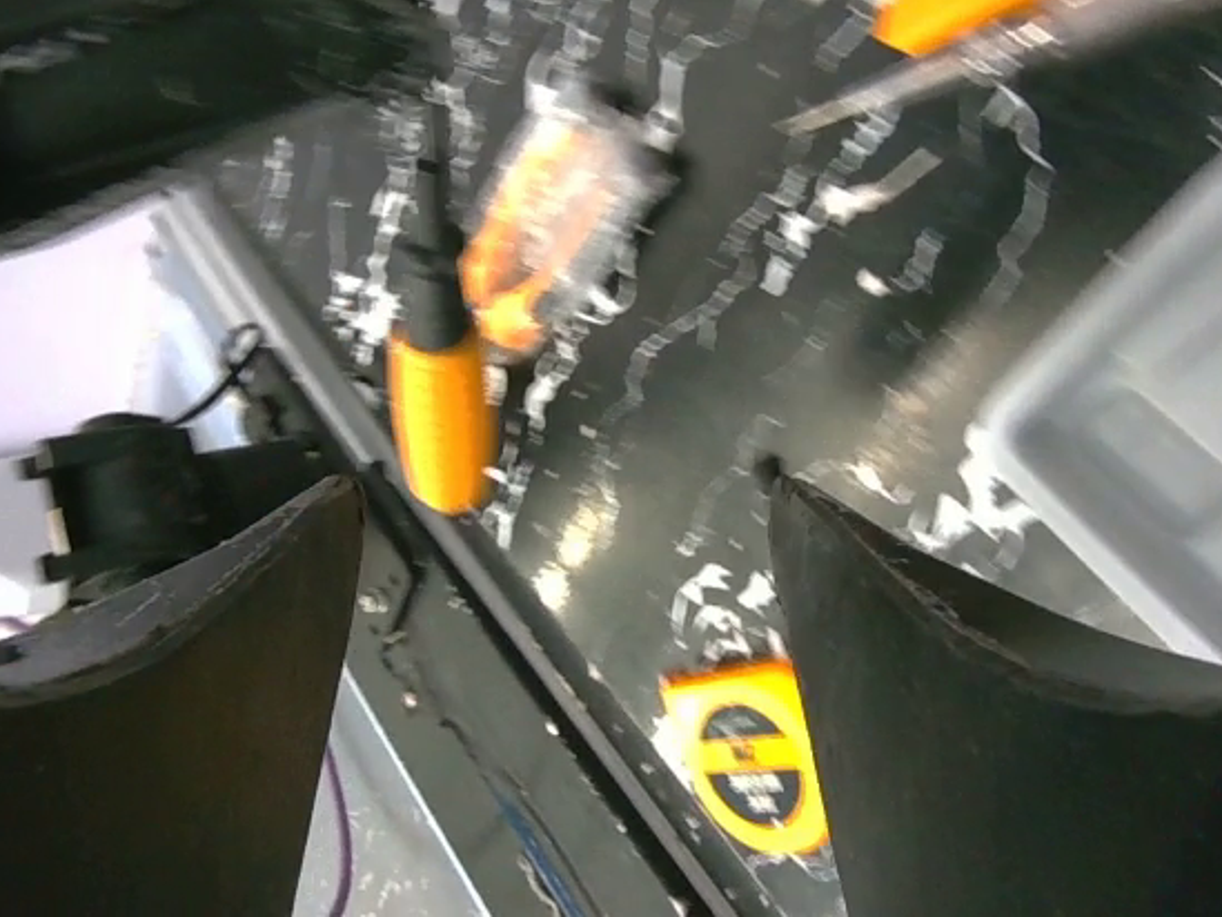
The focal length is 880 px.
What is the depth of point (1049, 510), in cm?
20.5
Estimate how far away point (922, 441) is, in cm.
25.0
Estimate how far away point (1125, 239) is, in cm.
20.9
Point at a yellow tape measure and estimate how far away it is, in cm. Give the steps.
Position in the image: (740, 722)
Endpoints: (726, 669), (765, 852)
Size in pixels = √((765 - 726)² + (852 - 669)²) = 187 px
True size ≈ 5.9 cm
Distance from the camera = focal length · true size / size in pixels = 880 · 5.9 / 187 = 27.8 cm
